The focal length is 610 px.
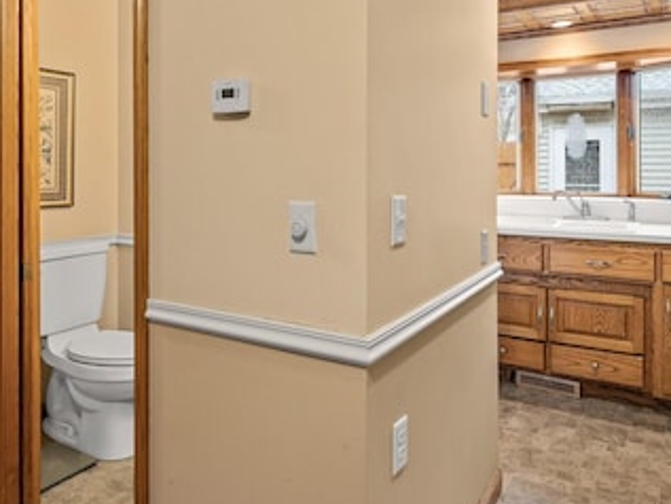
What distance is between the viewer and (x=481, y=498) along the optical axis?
228 centimetres

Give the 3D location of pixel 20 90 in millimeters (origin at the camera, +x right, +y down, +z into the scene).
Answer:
(-1120, -575, 2042)

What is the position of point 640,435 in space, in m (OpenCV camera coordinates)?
(1.40, 0.82, 3.01)

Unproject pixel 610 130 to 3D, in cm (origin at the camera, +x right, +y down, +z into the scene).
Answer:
(167, -76, 371)

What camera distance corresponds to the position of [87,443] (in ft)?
8.77

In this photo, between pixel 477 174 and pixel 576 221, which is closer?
pixel 477 174

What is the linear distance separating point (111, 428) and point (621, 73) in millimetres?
3368

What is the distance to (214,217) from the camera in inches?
61.5

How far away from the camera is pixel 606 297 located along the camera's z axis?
10.6 ft

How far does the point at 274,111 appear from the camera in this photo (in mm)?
1427

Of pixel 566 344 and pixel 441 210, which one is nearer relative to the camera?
pixel 441 210

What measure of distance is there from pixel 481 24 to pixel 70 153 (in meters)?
2.09

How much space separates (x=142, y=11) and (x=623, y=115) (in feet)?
10.0

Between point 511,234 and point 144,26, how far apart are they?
2.37 meters

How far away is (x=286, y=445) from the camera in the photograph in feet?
4.99

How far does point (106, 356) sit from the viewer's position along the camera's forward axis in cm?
252

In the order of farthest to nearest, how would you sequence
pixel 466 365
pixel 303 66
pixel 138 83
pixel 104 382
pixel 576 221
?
pixel 576 221 → pixel 104 382 → pixel 466 365 → pixel 138 83 → pixel 303 66

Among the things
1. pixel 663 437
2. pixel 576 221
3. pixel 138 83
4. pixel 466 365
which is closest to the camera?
pixel 138 83

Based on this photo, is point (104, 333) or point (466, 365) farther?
point (104, 333)

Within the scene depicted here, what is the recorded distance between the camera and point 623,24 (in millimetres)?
3518

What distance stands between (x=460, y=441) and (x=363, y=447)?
733 millimetres

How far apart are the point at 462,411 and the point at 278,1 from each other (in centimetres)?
140

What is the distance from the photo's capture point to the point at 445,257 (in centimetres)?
185
